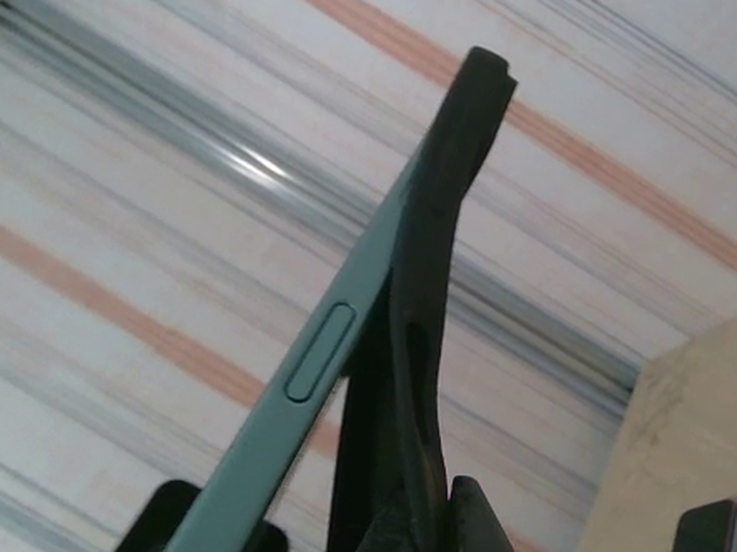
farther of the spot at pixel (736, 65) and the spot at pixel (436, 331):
The spot at pixel (736, 65)
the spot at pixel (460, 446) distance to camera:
78.1 cm
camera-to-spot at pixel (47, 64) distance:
88.5 cm
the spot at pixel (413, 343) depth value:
9.5 cm
